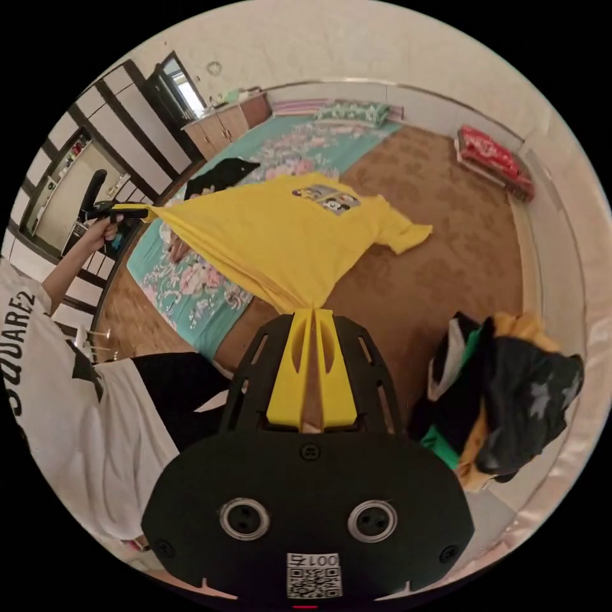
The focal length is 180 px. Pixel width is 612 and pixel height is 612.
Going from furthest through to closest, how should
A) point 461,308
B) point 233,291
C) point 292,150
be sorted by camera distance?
1. point 292,150
2. point 233,291
3. point 461,308

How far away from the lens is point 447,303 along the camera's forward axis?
1.499 feet

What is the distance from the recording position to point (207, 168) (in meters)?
1.09

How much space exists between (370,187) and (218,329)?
0.88 metres

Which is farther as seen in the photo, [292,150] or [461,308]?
[292,150]

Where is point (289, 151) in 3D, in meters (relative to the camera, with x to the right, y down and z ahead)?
(-0.108, -1.077, 0.911)

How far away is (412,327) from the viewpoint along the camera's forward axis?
46.5 centimetres

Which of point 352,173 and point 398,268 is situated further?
point 352,173

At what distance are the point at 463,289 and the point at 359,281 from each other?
0.37m

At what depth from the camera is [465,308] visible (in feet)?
1.43

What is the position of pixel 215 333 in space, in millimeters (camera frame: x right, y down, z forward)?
(-321, 76, 587)

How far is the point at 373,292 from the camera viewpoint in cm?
52.1

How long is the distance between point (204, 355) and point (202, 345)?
0.04 metres

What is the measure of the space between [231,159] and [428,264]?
155.8 cm

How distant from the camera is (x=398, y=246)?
0.54 m

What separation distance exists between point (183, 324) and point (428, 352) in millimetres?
877

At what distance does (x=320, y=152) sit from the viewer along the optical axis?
0.84 meters

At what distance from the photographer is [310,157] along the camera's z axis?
83.4 cm

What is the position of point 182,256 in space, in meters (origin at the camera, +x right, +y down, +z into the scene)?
(-0.616, -0.278, 0.744)

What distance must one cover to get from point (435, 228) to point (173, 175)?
167.58 inches

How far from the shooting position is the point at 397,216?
1.838 ft

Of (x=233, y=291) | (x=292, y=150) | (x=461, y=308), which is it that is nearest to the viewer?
(x=461, y=308)
